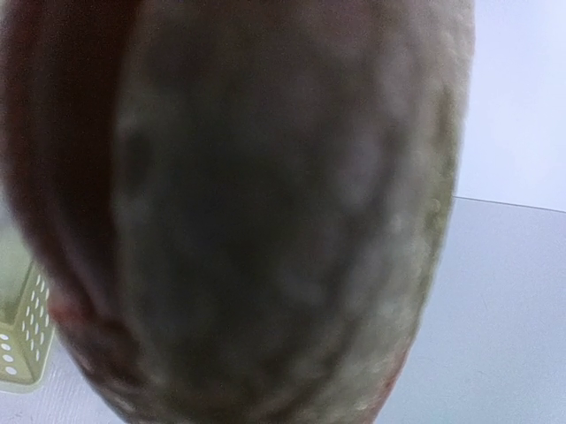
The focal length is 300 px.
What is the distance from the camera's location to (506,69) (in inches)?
11.96

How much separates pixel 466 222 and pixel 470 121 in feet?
0.947

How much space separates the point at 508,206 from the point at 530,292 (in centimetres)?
21.4

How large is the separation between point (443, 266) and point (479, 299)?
11.7 centimetres

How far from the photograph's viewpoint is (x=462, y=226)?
61.7 centimetres

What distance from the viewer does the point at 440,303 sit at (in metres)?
0.573

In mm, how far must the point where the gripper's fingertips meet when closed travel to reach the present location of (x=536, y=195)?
709

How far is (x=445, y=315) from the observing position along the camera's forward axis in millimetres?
556

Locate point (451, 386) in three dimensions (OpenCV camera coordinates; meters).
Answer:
(0.372, 0.373, 0.478)

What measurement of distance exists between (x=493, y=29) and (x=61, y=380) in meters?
0.644

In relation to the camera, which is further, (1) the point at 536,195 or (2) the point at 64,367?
(1) the point at 536,195

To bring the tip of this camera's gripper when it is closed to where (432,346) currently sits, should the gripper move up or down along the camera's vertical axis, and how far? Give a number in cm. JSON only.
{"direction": "down", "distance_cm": 24.5}

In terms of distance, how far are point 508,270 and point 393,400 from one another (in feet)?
1.253

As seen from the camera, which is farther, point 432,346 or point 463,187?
point 463,187

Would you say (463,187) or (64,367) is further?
(463,187)

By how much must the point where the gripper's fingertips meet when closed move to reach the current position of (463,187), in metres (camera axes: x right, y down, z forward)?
(0.444, -0.102, 0.513)

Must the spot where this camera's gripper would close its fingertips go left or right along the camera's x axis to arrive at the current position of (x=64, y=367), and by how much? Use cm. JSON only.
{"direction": "left", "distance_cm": 21.2}

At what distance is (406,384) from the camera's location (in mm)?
529

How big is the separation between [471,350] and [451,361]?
0.050m

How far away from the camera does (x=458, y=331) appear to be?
0.524 m

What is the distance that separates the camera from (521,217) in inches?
21.44

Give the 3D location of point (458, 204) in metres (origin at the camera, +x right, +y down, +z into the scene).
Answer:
(0.452, -0.010, 0.644)

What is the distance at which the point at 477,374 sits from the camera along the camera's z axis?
462 millimetres

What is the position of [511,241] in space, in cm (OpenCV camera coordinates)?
(54.5, 7.5, 53.9)

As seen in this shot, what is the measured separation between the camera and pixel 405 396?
0.516 metres
